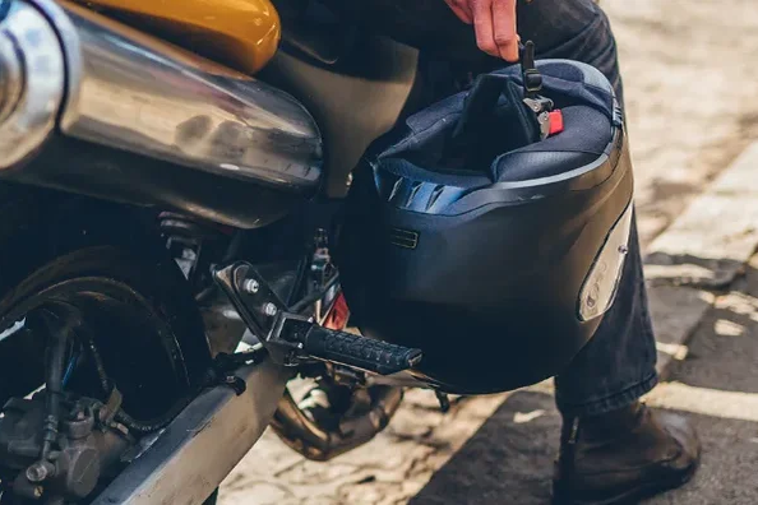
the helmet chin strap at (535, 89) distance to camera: 69.8 inches
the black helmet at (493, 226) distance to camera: 65.9 inches
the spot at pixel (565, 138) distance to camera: 68.7 inches
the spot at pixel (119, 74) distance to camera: 58.0 inches
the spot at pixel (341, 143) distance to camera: 71.0 inches
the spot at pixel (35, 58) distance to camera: 56.1 inches
